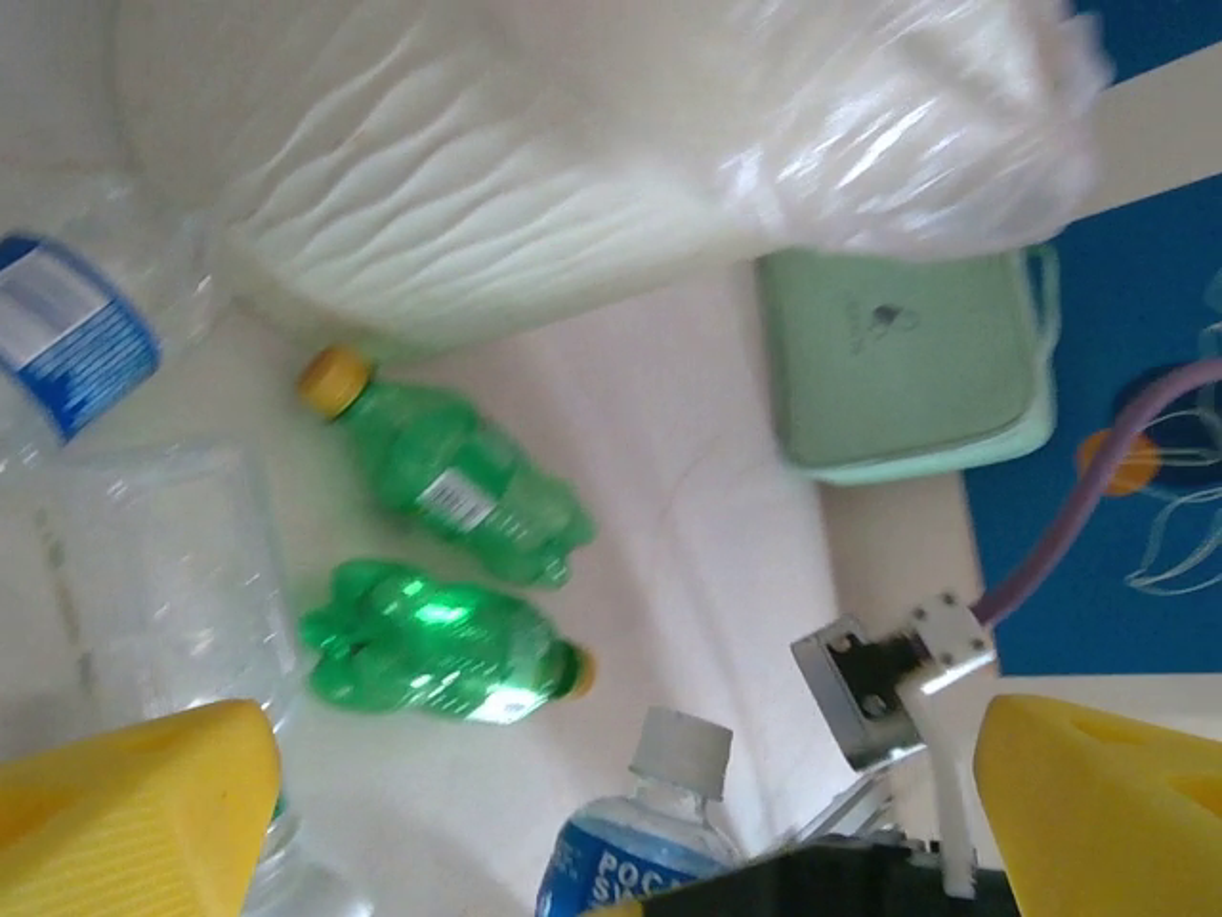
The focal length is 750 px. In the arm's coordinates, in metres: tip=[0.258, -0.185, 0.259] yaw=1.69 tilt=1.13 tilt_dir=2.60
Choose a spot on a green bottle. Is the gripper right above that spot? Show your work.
Green bottle: pixel (461, 650)
Spot straight below the gripper: (16, 735)
Error right in the picture ≈ 0.136 m
Error up in the picture ≈ 0.033 m
Picture right, in the arm's axes = (cos(yaw), sin(yaw)) = (cos(1.69), sin(1.69)) = (-0.119, 0.993)
Picture up, in the arm's axes = (-sin(yaw), cos(yaw)) = (-0.993, -0.119)
Move = error right × picture right + error up × picture up = 0.136 × (-0.119, 0.993) + 0.033 × (-0.993, -0.119) = (-0.049, 0.131) m
New position = tip + move = (0.258, -0.185) + (-0.049, 0.131) = (0.209, -0.054) m
Length of the move = √((-0.049)² + 0.131²) = 0.140 m
Lined up (within 0.02 m)? 0.140 ≥ 0.02, so no
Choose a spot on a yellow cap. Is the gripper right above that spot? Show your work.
Yellow cap: pixel (337, 373)
Spot straight below the gripper: (16, 735)
Error right in the picture ≈ 0.069 m
Error up in the picture ≈ 0.140 m
Picture right, in the arm's axes = (cos(yaw), sin(yaw)) = (cos(1.69), sin(1.69)) = (-0.119, 0.993)
Picture up, in the arm's axes = (-sin(yaw), cos(yaw)) = (-0.993, -0.119)
Move = error right × picture right + error up × picture up = 0.069 × (-0.119, 0.993) + 0.140 × (-0.993, -0.119) = (-0.147, 0.052) m
New position = tip + move = (0.258, -0.185) + (-0.147, 0.052) = (0.111, -0.133) m
Length of the move = √((-0.147)² + 0.052²) = 0.156 m
Lined up (within 0.02 m)? 0.156 ≥ 0.02, so no
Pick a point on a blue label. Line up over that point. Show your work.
Blue label: pixel (79, 344)
Spot straight below the gripper: (16, 735)
Error right in the picture ≈ -0.023 m, after correcting for the viewing angle (in raw pixels, the point is right of the landing spot)
Error up in the picture ≈ 0.111 m
Picture right, in the arm's axes = (cos(yaw), sin(yaw)) = (cos(1.69), sin(1.69)) = (-0.119, 0.993)
Picture up, in the arm's axes = (-sin(yaw), cos(yaw)) = (-0.993, -0.119)
Move = error right × picture right + error up × picture up = -0.023 × (-0.119, 0.993) + 0.111 × (-0.993, -0.119) = (-0.107, -0.036) m
New position = tip + move = (0.258, -0.185) + (-0.107, -0.036) = (0.151, -0.221) m
Length of the move = √((-0.107)² + (-0.036)²) = 0.113 m
Lined up to begin with (within 0.02 m)? 0.113 ≥ 0.02, so no
